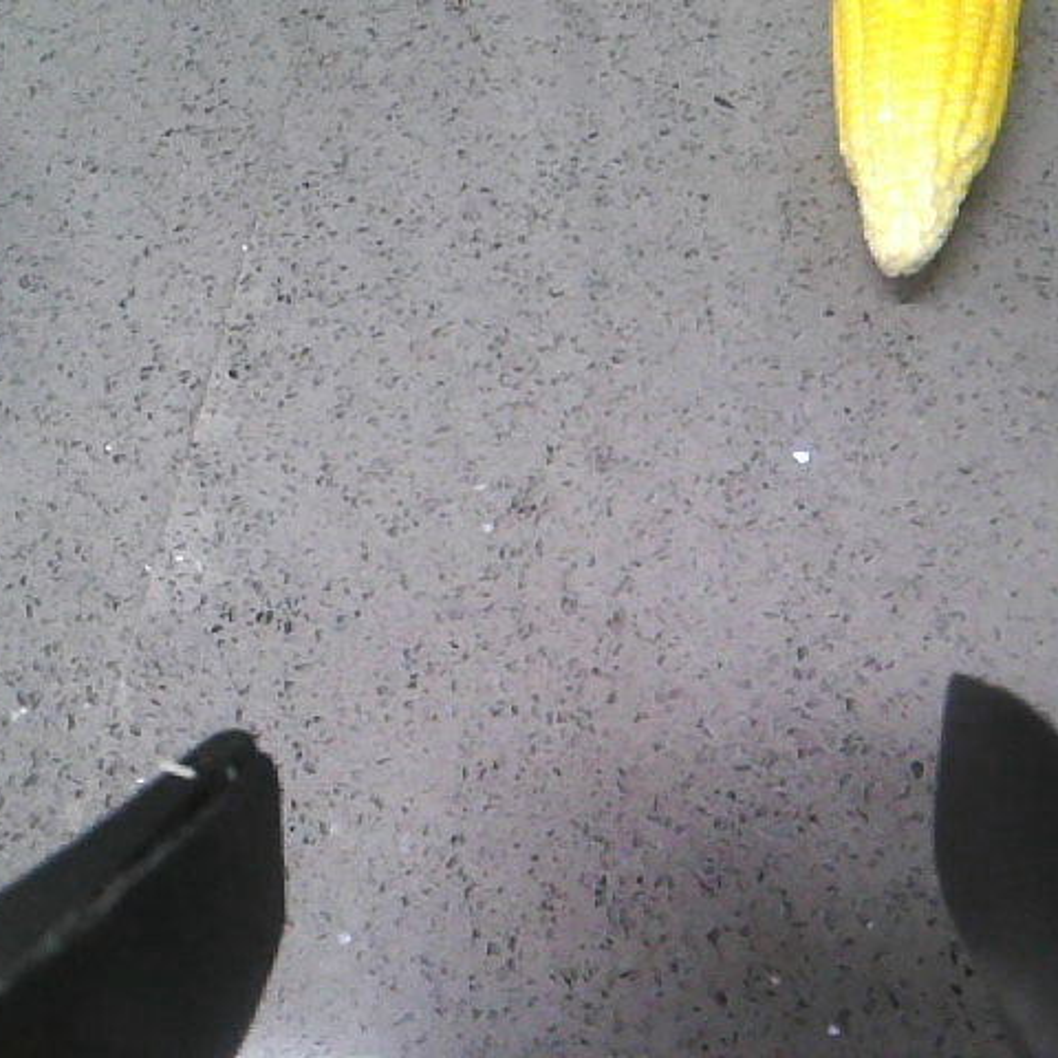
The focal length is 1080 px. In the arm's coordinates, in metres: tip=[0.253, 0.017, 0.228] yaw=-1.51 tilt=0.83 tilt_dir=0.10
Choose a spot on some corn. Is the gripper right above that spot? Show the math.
Corn: pixel (922, 67)
Spot straight below the gripper: (651, 924)
Gap right in the image ≈ 0.073 m
Gap up in the image ≈ 0.188 m
Image right, in the arm's axes = (cos(yaw), sin(yaw)) = (cos(-1.51), sin(-1.51)) = (0.061, -0.998)
Image up, in the arm's axes = (-sin(yaw), cos(yaw)) = (0.998, 0.061)
Move = gap right × image right + gap up × image up = 0.073 × (0.061, -0.998) + 0.188 × (0.998, 0.061) = (0.192, -0.061) m
New position = tip + move = (0.253, 0.017) + (0.192, -0.061) = (0.445, -0.044) m
Distance to move = √(0.192² + (-0.061)²) = 0.201 m
Lined up (within 0.02 m)? 0.201 ≥ 0.02, so no
